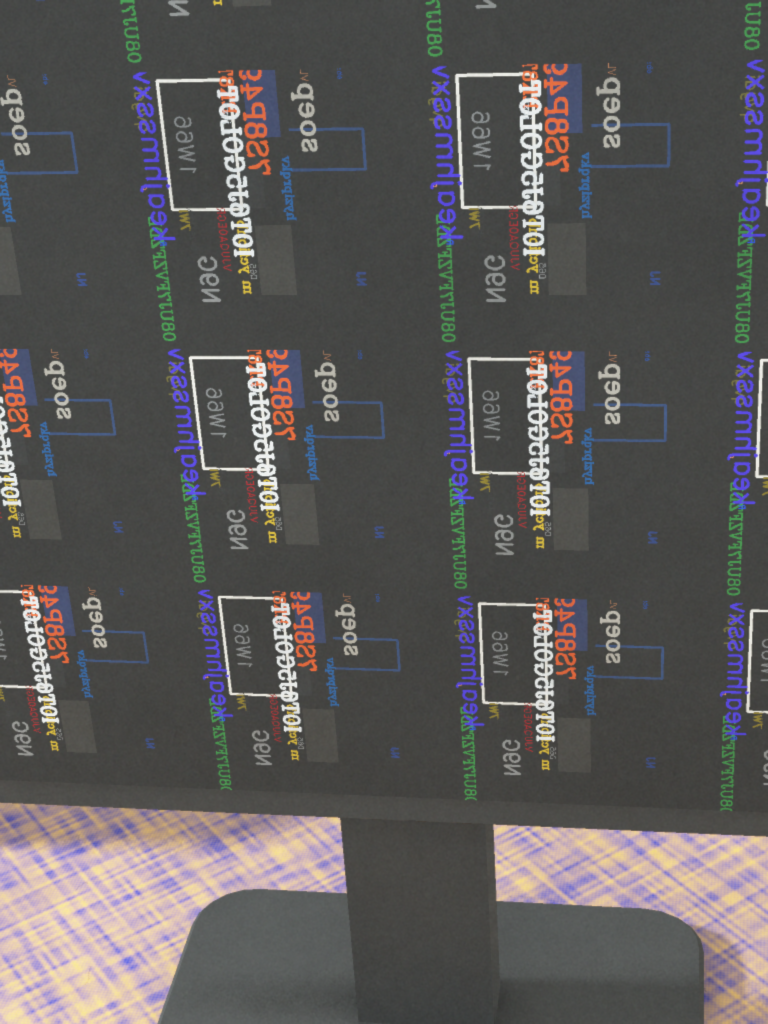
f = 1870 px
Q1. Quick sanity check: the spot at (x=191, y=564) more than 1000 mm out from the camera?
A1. no

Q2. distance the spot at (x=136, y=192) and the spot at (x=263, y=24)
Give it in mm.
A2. The distance is about 69 mm.

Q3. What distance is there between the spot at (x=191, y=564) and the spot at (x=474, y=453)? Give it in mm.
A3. Estimated: 110 mm.

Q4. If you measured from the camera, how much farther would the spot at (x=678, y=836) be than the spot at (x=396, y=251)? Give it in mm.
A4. It's 280 mm deeper.

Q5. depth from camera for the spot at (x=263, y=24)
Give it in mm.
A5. The depth is 553 mm.

